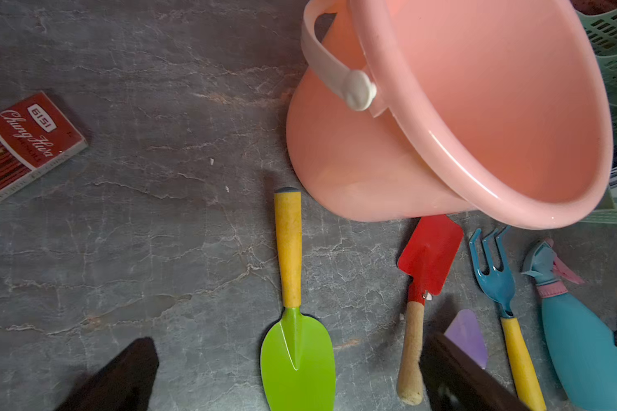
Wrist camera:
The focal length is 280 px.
[request] how much to nudge the hand left or right for the bucket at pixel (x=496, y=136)
(Unit: cm) A rough figure will do. Number only. Use signs: + is left.
[reply] -17
[request] Is 10 cm more than the distance from the fingertips to the green trowel? Answer yes or no.
[reply] No.
[request] camera image wise should i go up or down to be aiming at the bucket
[reply] up
